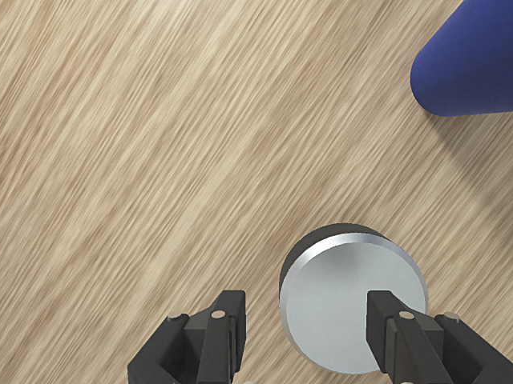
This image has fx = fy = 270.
**Would you say the can is left or right of the gripper?
a: left
b: right**
b

**The surface at (280, 325): left or right of the hand?
a: left
b: right**
a

**Would moving the gripper 24 mm in its pointing direction leave it still before the can?
a: No
b: Yes**
b

**how much to move the arm left or right and up or down so it lines up with the cup
a: left: 68 mm; up: 100 mm
b: right: 68 mm; down: 100 mm
c: right: 68 mm; up: 100 mm
d: left: 68 mm; down: 100 mm**
c

**What lateral and vertical jog brings the TCP onto the line toward the surface at (155, 185)?
a: right: 94 mm; down: 50 mm
b: left: 94 mm; down: 50 mm
c: right: 94 mm; up: 50 mm
d: left: 94 mm; up: 50 mm**
d

